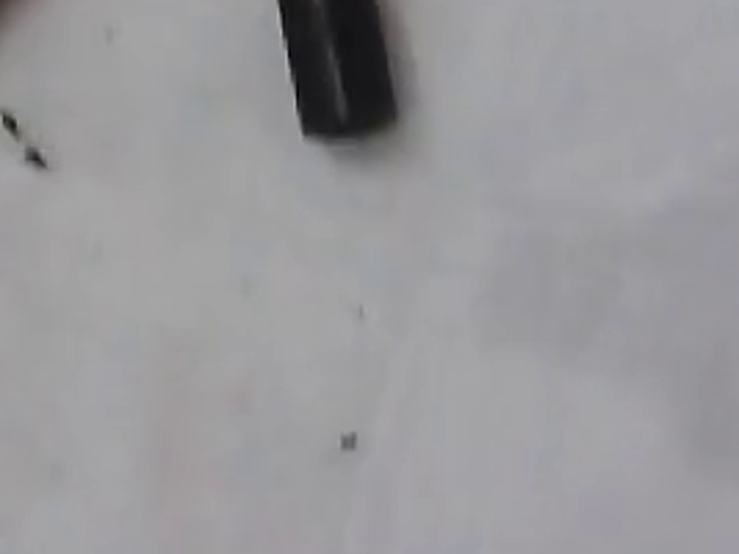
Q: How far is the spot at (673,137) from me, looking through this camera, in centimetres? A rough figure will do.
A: 25cm.
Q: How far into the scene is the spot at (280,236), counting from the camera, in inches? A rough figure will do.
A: 10in.
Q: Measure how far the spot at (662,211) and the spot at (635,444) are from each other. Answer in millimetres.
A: 43mm.
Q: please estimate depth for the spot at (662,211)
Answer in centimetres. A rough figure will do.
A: 25cm.
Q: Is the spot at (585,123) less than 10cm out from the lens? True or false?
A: False.
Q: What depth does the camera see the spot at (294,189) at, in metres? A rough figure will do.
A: 0.25m.
